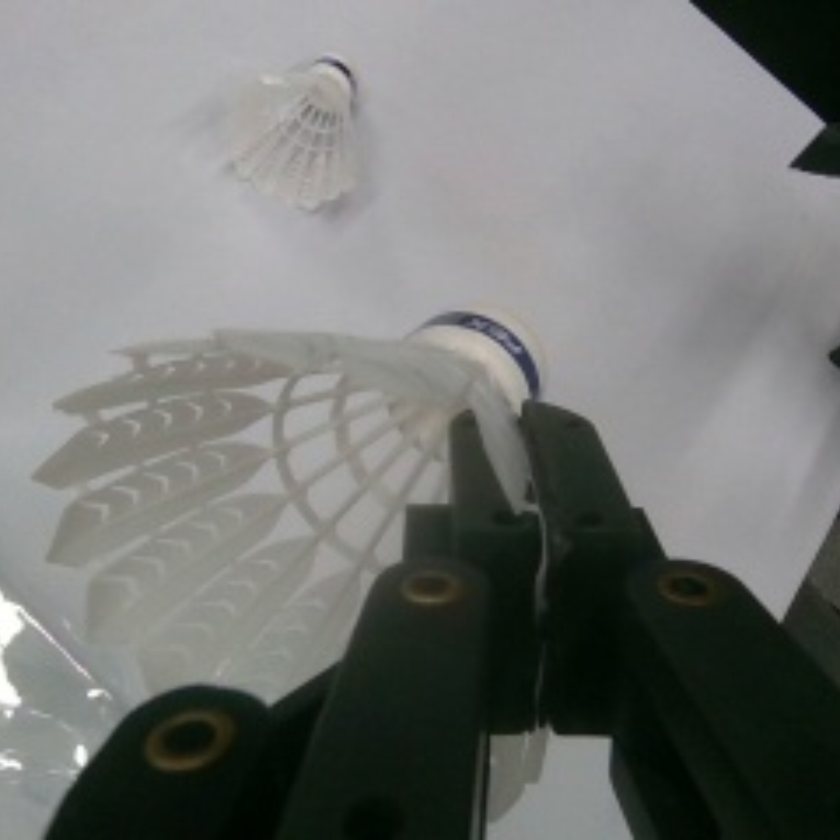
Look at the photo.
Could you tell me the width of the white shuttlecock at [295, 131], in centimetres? Approximately 6 cm.
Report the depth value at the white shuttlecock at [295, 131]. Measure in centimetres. About 38 cm from the camera.
